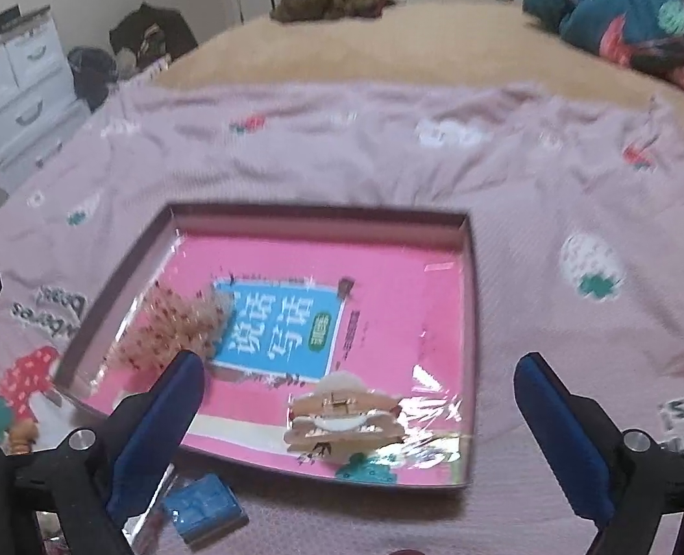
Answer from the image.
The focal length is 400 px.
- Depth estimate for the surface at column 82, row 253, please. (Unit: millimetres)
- The surface at column 82, row 253 has a depth from the camera of 390 mm.
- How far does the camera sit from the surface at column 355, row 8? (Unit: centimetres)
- From the lens, the surface at column 355, row 8 is about 113.5 cm away.
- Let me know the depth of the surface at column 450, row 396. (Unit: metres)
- The surface at column 450, row 396 appears at a camera distance of 0.254 m.
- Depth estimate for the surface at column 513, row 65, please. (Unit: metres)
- The surface at column 513, row 65 has a depth from the camera of 0.703 m.
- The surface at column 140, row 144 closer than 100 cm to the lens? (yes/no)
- yes
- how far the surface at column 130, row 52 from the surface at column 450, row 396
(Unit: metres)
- Measured in 3D, the distance from the surface at column 130, row 52 to the surface at column 450, row 396 is 2.105 m.
